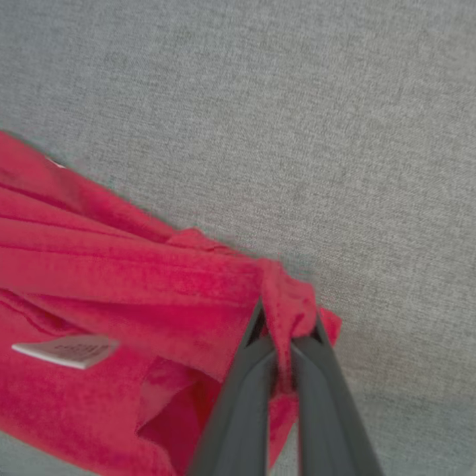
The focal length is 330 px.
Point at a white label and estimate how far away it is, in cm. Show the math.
Pixel: (69, 349)
Edges: (18, 352), (114, 352)
Size in pixels = 114 - 18 = 96 px
Physical size ~ 4.3 cm
Distance from the camera = focal length * physical size / size in pixels = 330 * 4.3 / 96 = 14.8 cm
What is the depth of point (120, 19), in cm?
14.5
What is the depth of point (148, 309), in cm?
13.1
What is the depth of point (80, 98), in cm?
14.5
